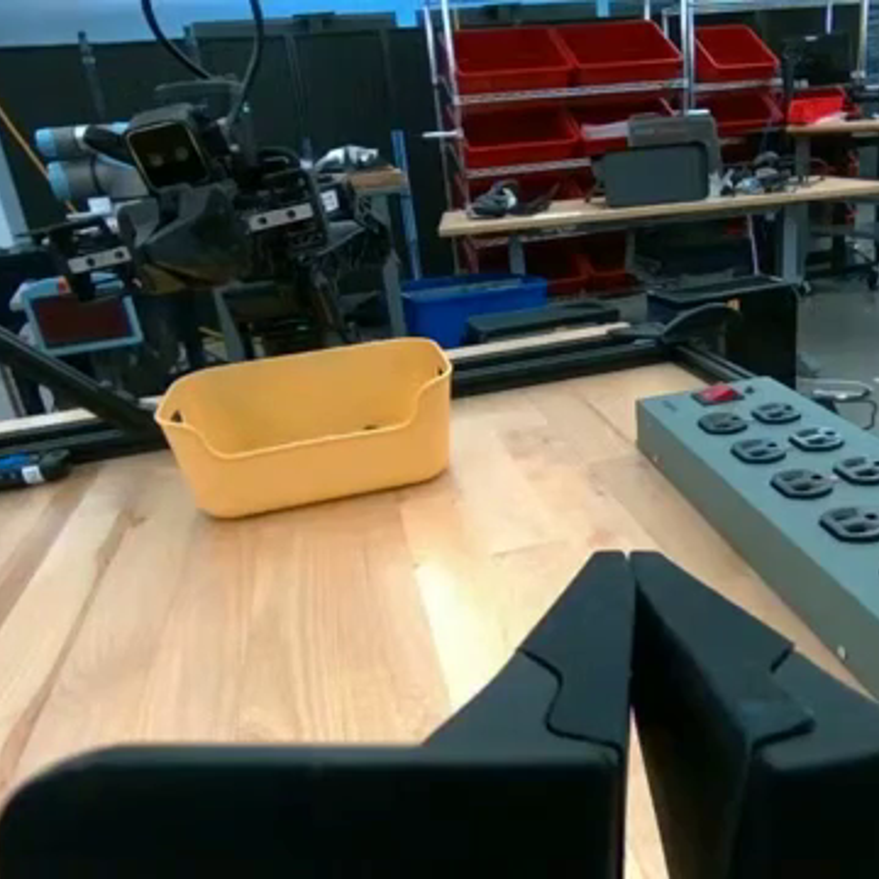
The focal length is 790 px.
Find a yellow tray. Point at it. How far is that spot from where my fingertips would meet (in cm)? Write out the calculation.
Where the fingertips would meet: pixel (629, 580), depth ≈ 10.9 cm
Yellow tray: pixel (267, 426), depth ≈ 62.2 cm
Ahead = object depth − fingertip depth = 62.2 − 10.9 = 51.3 cm
Right of the fingertips ≈ -23.5 cm
Down from the fingertips ≈ -3.4 cm
Total distance = √(ahead² + right² + down²) = √(51.3² + (-23.5)² + (-3.4)²) = 56.5 cm
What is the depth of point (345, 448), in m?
0.532
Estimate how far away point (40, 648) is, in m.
0.419
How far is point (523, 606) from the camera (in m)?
0.417
